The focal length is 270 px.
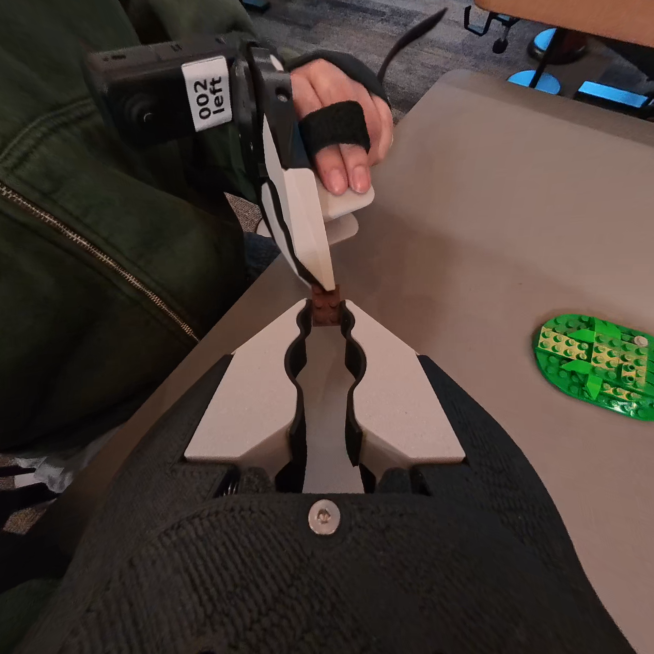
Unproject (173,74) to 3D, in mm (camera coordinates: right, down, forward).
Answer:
(-90, -148, 160)

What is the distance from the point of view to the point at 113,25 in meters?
0.193

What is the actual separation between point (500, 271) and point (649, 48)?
248mm

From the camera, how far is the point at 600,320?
0.658 ft

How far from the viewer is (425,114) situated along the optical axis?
304mm

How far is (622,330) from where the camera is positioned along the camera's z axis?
0.652 feet

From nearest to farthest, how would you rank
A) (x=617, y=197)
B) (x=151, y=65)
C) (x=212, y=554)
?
(x=212, y=554)
(x=151, y=65)
(x=617, y=197)

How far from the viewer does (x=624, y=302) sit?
0.211m

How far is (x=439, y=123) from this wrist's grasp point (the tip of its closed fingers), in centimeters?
28.0

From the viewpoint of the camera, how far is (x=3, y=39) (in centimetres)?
15.3

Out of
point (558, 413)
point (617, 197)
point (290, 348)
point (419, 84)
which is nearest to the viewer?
point (290, 348)

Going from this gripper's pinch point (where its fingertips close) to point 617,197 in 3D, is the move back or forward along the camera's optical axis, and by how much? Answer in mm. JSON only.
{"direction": "forward", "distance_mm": 88}

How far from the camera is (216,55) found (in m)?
0.171

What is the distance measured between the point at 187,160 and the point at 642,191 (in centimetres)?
42.7

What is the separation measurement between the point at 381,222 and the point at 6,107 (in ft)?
0.844

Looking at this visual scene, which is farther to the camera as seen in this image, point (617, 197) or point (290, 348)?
point (617, 197)

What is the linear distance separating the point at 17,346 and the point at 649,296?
46.0cm

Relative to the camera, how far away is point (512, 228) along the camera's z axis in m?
0.244

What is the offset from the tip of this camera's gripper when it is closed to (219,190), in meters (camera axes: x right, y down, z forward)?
(-0.124, -0.145, 0.166)

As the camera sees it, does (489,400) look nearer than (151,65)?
No

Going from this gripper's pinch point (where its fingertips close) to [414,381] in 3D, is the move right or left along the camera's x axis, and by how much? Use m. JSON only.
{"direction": "right", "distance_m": 0.027}

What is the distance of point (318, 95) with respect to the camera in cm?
16.2

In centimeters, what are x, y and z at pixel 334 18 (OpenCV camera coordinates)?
(4.3, -180.3, 160.6)

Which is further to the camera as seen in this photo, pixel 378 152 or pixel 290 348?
pixel 378 152

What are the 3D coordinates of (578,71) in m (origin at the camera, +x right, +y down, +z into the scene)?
(1.145, -1.162, 1.249)

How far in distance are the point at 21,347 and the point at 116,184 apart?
13.3 centimetres

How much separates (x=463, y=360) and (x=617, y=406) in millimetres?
99
